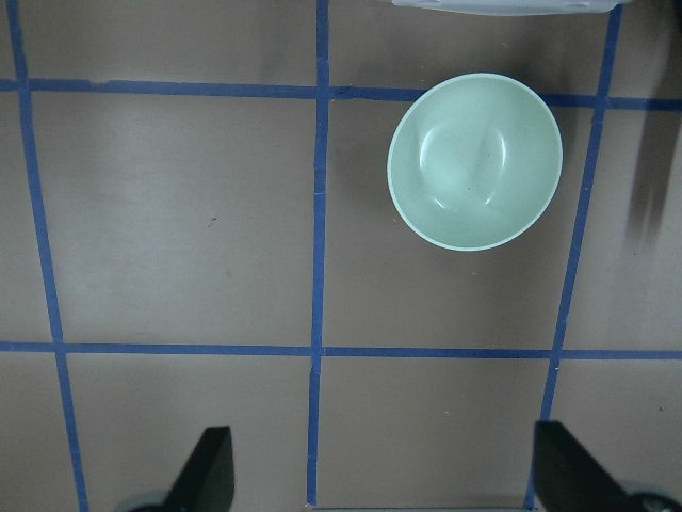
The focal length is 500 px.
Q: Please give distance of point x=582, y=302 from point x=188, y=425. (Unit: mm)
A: Around 412 mm, point to point.
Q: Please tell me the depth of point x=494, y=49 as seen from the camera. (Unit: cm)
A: It's about 41.1 cm away.
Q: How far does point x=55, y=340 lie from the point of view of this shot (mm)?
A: Close to 474 mm.
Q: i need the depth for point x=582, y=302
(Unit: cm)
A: Approximately 48.1 cm.
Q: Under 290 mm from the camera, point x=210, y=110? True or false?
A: False
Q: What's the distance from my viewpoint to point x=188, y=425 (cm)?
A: 50.7 cm.
